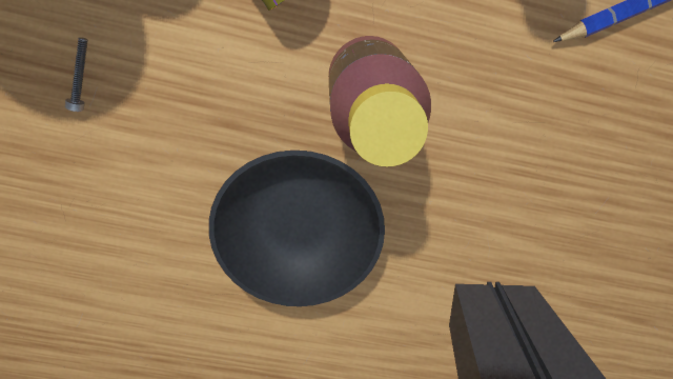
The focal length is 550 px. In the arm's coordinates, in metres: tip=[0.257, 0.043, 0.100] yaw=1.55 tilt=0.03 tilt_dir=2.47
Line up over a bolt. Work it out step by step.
Bolt: at (78, 78)
Where the gripper would land: (411, 141)
Error right in the image ≈ -0.163 m
Error up in the image ≈ 0.000 m
Image right, in the arm's axes = (cos(yaw), sin(yaw)) = (cos(1.55), sin(1.55)) = (0.021, 1.000)
Image up, in the arm's axes = (-sin(yaw), cos(yaw)) = (-1.000, 0.021)
Move = error right × image right + error up × image up = -0.163 × (0.021, 1.000) + 0.000 × (-1.000, 0.021) = (-0.003, -0.163) m
Target = tip + move = (0.257, 0.043) + (-0.003, -0.163) = (0.254, -0.120) m
Length of the move = √((-0.003)² + (-0.163)²) = 0.163 m
Lined up before the move (within 0.02 m)? 0.163 ≥ 0.02, so no
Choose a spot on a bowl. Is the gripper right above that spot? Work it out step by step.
Bowl: at (297, 227)
Where the gripper would land: (411, 141)
Error right in the image ≈ -0.047 m
Error up in the image ≈ -0.088 m
Image right, in the arm's axes = (cos(yaw), sin(yaw)) = (cos(1.55), sin(1.55)) = (0.021, 1.000)
Image up, in the arm's axes = (-sin(yaw), cos(yaw)) = (-1.000, 0.021)
Move = error right × image right + error up × image up = -0.047 × (0.021, 1.000) + (-0.088) × (-1.000, 0.021) = (0.087, -0.049) m
Target = tip + move = (0.257, 0.043) + (0.087, -0.049) = (0.344, -0.006) m
Length of the move = √(0.087² + (-0.049)²) = 0.100 m
Lined up (within 0.02 m)? 0.100 ≥ 0.02, so no
